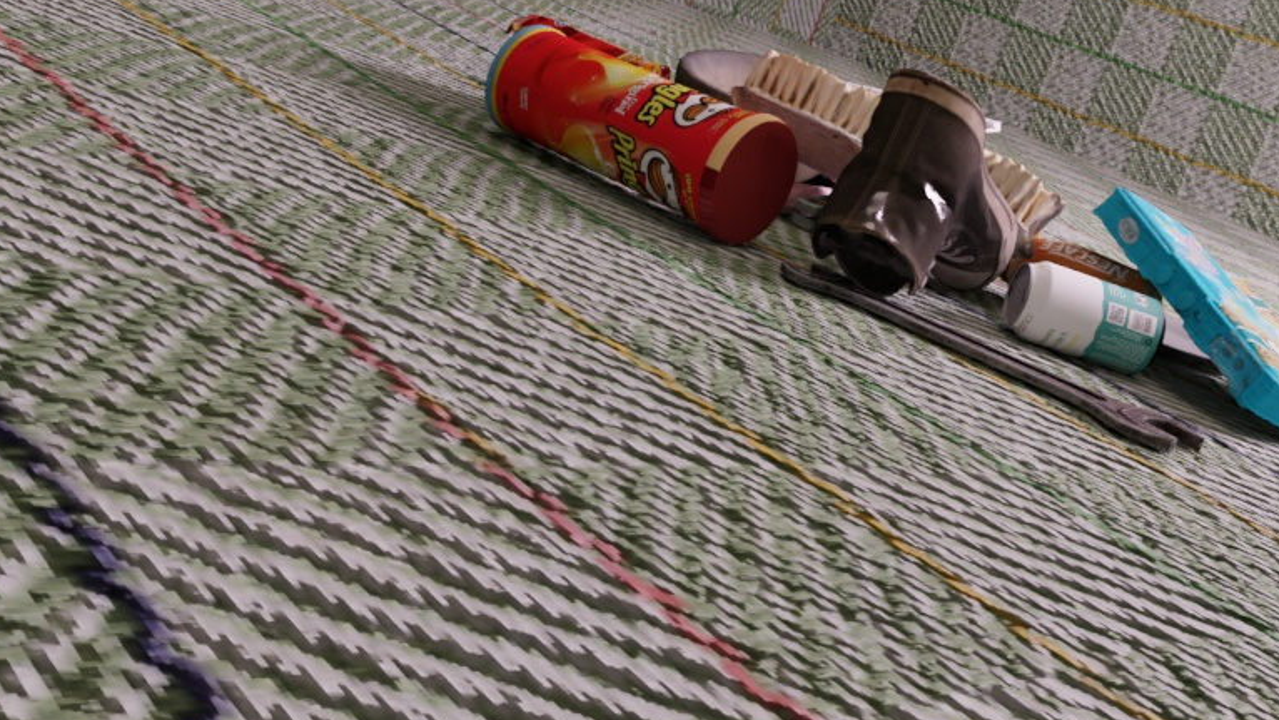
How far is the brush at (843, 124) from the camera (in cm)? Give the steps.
Edges: (735, 86), (1058, 213)
Actual size across the line of sight ≈ 26.2 cm
Size in pixels = √((1058 - 735)² + (213 - 86)²) = 347 px
Focal length ≈ 1530 px
Distance from the camera = focal length · actual size / size in pixels = 1530 · 26.2 / 347 = 115.5 cm
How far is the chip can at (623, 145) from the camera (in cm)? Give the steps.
Edges: (495, 52), (788, 198)
Actual size across the line of sight ≈ 21.9 cm
Size in pixels = √((788 - 495)² + (198 - 52)²) = 327 px
Distance from the camera = focal length · actual size / size in pixels = 1530 · 21.9 / 327 = 102.5 cm
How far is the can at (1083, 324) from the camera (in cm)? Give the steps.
Edges: (1007, 291), (1161, 343)
Actual size across the line of sight ≈ 10.9 cm
Size in pixels = √((1161 - 1007)² + (343 - 291)²) = 163 px
Distance from the camera = focal length · actual size / size in pixels = 1530 · 10.9 / 163 = 102.3 cm
